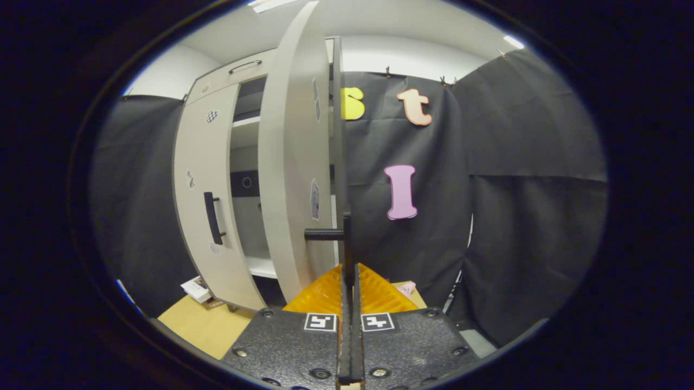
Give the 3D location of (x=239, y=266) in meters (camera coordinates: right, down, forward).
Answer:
(-0.306, 0.217, 0.388)

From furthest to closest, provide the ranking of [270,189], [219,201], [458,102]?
[458,102] > [219,201] > [270,189]

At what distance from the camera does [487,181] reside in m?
0.724

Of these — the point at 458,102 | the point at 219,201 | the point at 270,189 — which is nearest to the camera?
the point at 270,189

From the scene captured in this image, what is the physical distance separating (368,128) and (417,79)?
58.6 cm

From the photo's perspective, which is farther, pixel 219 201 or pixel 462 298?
pixel 462 298

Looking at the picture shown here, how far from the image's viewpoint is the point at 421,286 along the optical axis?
99.5 centimetres

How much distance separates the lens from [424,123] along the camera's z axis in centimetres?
85.2

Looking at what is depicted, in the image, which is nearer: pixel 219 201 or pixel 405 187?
pixel 219 201

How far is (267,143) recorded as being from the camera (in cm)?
8.6

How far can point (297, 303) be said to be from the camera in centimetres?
7.9

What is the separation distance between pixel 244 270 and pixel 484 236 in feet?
3.777

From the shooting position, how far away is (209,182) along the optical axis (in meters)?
0.340

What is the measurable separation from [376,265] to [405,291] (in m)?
0.315

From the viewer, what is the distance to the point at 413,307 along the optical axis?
0.069m

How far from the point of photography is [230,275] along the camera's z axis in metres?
0.395

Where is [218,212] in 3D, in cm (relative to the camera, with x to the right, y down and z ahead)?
(-33.3, 3.7, 35.4)

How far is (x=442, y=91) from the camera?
836 millimetres

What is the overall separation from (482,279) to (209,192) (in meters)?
1.359

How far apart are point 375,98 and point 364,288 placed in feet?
3.485

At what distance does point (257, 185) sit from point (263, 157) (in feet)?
2.314

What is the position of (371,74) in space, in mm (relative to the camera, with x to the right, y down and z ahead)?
(150, -907, 835)
